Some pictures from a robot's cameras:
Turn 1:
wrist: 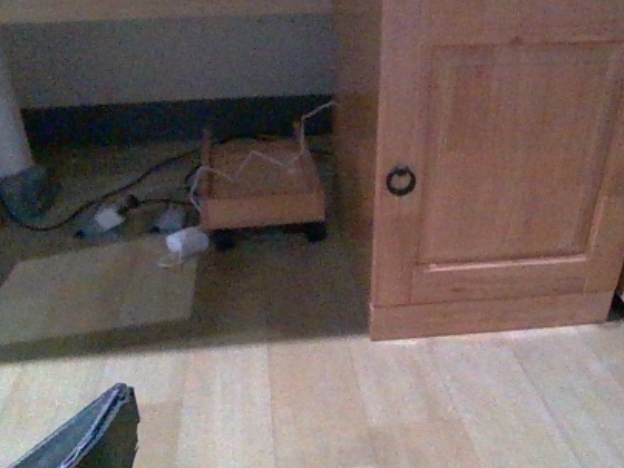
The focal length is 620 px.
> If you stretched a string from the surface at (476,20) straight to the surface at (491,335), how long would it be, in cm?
Roughly 48.9 centimeters
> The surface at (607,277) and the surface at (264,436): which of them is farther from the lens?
The surface at (607,277)
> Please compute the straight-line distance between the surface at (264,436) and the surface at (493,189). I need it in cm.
Roughly 48.7 centimeters
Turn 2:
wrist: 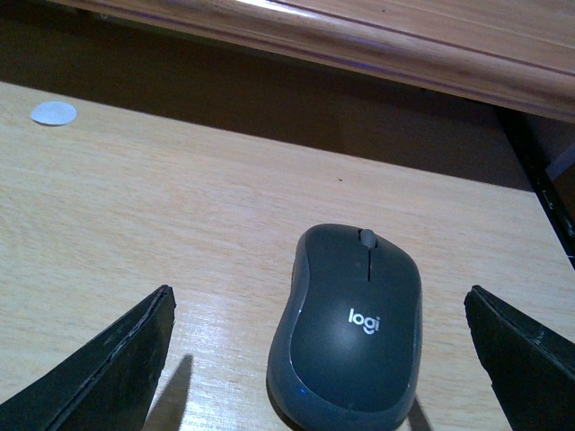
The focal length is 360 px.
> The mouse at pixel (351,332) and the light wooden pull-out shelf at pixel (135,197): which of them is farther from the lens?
The light wooden pull-out shelf
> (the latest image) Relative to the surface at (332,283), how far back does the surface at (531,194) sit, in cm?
Roughly 11.3 centimeters
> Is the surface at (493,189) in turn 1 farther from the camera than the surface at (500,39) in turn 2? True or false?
True
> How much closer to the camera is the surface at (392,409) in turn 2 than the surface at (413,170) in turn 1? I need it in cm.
77.2 centimeters
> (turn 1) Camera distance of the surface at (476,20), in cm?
Roughly 80.2 centimeters
